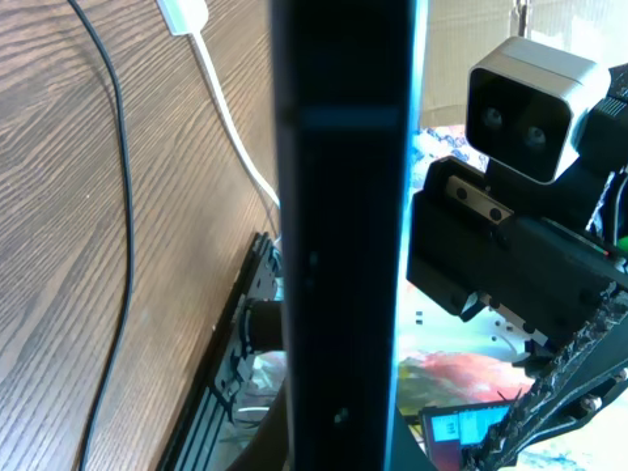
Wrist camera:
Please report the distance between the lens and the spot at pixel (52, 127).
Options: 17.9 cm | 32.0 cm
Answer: 32.0 cm
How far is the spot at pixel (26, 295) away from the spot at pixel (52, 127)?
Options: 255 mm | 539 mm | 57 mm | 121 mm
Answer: 121 mm
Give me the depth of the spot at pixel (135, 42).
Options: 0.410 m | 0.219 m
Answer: 0.410 m
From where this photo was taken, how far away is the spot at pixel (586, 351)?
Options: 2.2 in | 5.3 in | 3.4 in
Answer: 5.3 in
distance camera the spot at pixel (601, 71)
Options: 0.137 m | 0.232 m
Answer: 0.137 m
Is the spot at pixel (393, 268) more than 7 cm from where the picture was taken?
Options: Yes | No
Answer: No
